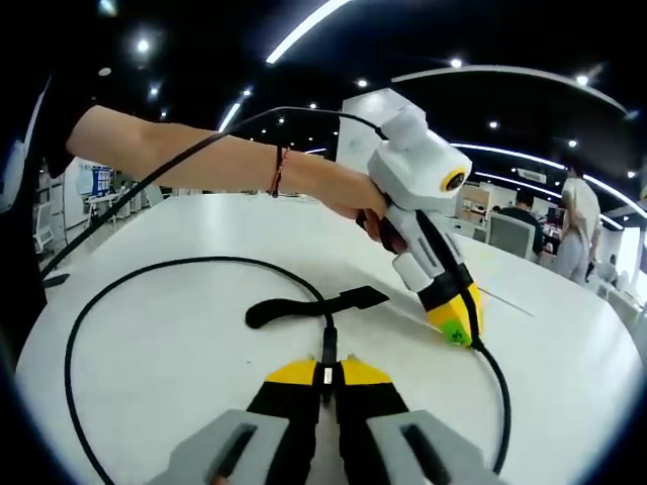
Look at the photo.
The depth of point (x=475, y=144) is 3.402 m.
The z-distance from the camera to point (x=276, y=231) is 0.435 m.
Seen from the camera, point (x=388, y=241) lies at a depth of 0.172 m.
